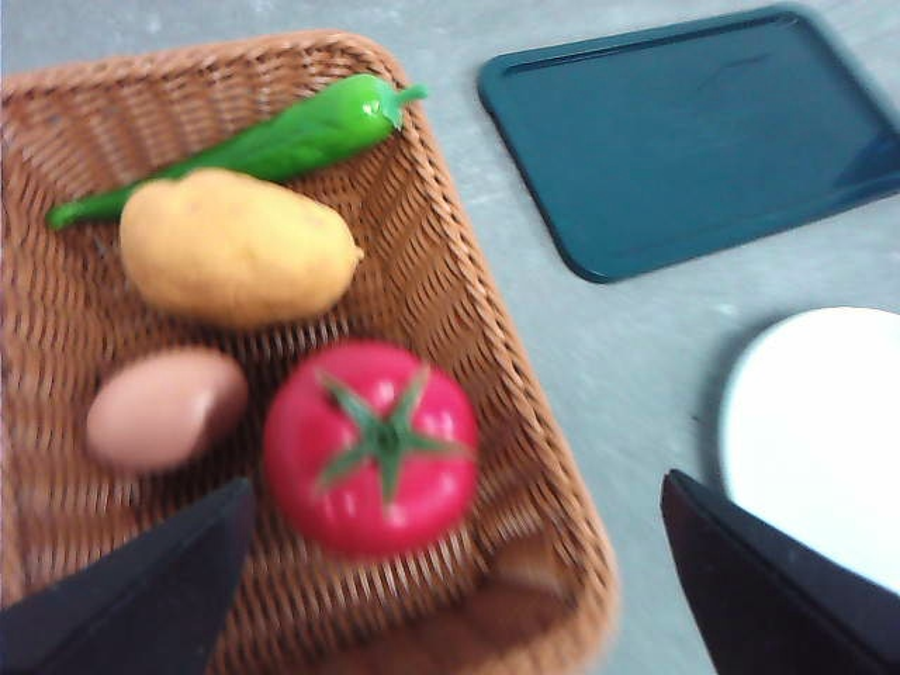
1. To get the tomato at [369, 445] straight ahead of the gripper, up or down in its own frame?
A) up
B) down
B) down
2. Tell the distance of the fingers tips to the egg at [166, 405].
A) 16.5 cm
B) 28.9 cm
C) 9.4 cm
A) 16.5 cm
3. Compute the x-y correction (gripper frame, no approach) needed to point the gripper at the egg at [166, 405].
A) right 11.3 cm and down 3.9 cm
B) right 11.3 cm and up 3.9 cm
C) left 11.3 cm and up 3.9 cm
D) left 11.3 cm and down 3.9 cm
D) left 11.3 cm and down 3.9 cm
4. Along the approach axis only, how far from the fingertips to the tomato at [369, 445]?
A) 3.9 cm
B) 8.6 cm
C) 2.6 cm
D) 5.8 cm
B) 8.6 cm
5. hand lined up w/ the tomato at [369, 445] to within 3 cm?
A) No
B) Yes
A) No
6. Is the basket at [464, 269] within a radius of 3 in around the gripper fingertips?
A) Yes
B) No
B) No
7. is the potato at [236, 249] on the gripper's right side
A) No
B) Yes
A) No
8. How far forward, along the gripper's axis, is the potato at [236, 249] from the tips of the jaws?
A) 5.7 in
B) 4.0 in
A) 5.7 in
